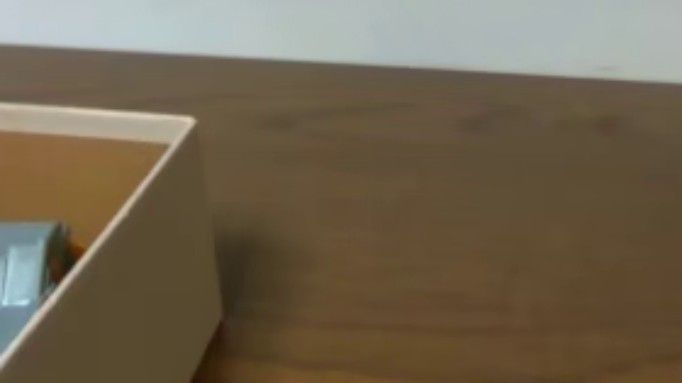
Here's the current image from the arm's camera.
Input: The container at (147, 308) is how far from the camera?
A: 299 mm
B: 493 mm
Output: A: 299 mm
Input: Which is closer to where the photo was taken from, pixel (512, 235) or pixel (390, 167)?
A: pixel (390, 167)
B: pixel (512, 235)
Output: B: pixel (512, 235)
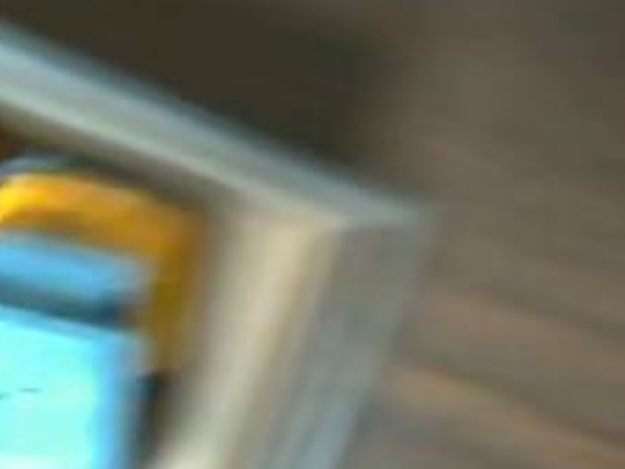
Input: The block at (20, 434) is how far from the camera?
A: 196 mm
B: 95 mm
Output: A: 196 mm
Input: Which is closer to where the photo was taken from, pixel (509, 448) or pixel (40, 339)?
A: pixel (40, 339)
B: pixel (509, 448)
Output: A: pixel (40, 339)
